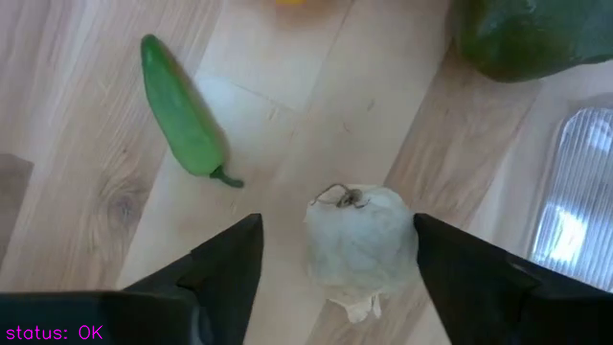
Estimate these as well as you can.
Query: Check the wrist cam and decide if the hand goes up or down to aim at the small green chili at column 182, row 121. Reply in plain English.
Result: Move the hand up.
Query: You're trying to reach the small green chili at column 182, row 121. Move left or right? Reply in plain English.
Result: The small green chili at column 182, row 121? left.
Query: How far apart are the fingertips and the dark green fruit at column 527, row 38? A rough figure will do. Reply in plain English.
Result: About 0.08 meters.
